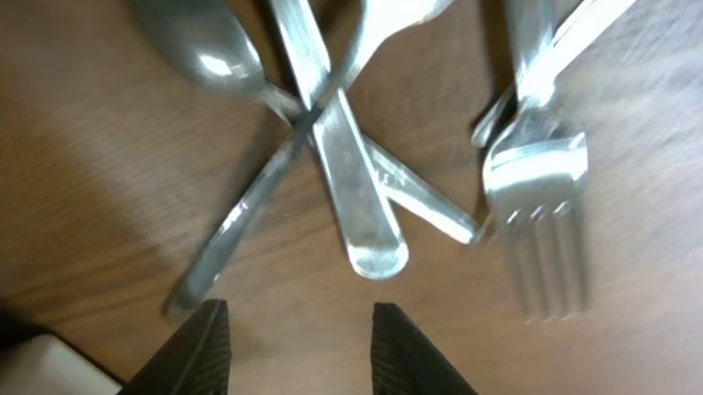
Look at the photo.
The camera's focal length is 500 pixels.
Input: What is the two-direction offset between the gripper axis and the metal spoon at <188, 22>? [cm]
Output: left by 2.7 cm / up by 4.7 cm
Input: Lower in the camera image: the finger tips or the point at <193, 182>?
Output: the finger tips
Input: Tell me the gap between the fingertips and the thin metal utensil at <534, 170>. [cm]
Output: 9.3 cm
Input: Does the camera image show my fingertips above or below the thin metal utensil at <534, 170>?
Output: below
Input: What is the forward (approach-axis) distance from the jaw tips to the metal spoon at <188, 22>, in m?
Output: 0.053 m
